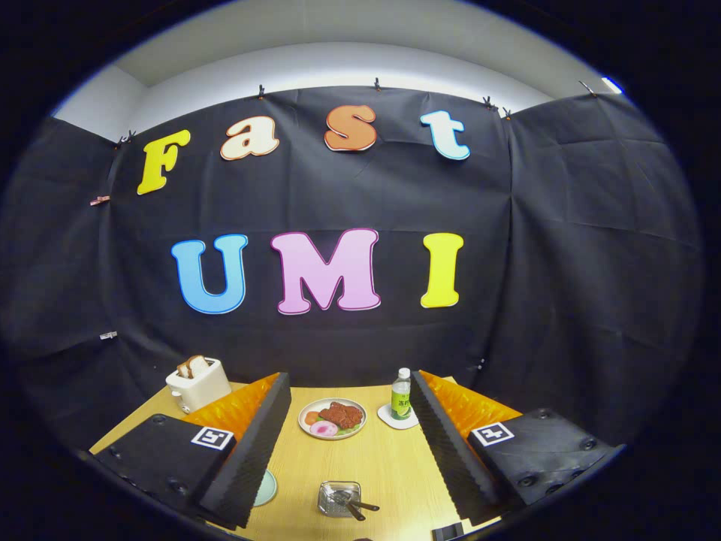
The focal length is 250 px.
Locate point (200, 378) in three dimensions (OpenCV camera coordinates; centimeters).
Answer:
(-49.4, 37.9, 57.6)

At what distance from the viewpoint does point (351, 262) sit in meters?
0.838

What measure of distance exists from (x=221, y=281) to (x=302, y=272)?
0.308 metres

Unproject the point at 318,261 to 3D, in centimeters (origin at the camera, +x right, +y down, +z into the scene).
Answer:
(-14.3, -3.4, 82.5)

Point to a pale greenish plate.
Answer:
(266,488)

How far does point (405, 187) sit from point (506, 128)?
668 mm

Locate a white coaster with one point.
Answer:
(398, 424)

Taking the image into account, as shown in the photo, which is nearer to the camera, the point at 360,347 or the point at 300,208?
the point at 300,208

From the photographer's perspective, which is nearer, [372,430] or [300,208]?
[372,430]

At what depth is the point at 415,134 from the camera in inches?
31.61

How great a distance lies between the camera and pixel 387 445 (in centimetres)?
48.0

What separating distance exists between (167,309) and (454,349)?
1.217m

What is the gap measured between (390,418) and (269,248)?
0.734m

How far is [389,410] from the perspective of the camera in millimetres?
626

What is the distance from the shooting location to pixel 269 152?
757 millimetres

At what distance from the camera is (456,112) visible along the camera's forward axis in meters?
0.799

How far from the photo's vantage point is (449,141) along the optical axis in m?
0.816

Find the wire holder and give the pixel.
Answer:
(339, 499)

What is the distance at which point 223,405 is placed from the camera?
0.293 feet

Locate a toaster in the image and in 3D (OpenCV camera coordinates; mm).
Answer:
[198,383], at (-492, 392, 555)
